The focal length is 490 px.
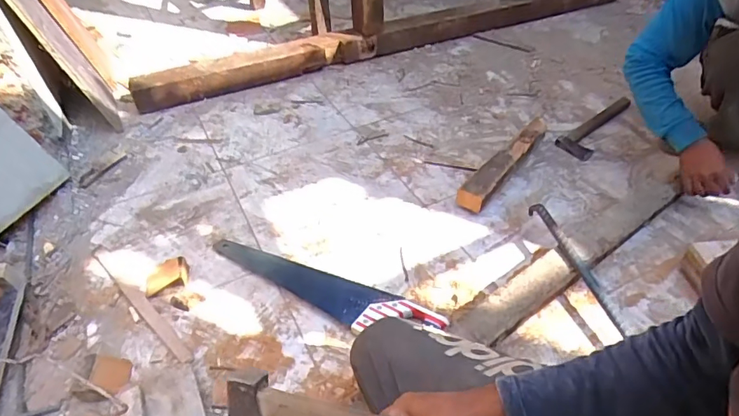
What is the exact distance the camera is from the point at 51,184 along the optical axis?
4.221ft

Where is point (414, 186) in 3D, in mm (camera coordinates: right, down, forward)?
(117, -56, 1249)

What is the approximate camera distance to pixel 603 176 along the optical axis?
123.3cm

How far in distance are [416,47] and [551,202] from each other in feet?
2.92

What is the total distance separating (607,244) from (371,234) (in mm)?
505

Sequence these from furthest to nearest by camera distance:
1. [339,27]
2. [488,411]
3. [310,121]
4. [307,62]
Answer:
[339,27] → [307,62] → [310,121] → [488,411]

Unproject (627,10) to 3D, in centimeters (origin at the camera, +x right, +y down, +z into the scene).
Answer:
(104.2, -79.8, 196.0)

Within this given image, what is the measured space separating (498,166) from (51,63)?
1282 millimetres

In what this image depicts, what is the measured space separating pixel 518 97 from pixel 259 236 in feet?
3.02

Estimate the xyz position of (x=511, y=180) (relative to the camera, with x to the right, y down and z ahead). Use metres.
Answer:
(0.356, -0.068, 1.216)

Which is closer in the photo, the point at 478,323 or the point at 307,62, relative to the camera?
the point at 478,323

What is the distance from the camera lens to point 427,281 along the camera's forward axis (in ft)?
3.33

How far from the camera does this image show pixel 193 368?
88.5cm

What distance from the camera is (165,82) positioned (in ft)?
5.36

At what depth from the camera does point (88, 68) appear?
1.59m

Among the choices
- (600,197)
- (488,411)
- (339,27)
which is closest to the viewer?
(488,411)

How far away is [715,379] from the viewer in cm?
36.8

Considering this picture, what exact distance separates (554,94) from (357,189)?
28.81 inches

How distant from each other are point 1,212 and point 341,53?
1149mm

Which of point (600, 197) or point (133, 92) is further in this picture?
point (133, 92)

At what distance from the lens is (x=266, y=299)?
3.286 ft

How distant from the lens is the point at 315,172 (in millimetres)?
1321

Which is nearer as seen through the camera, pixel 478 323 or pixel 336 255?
pixel 478 323
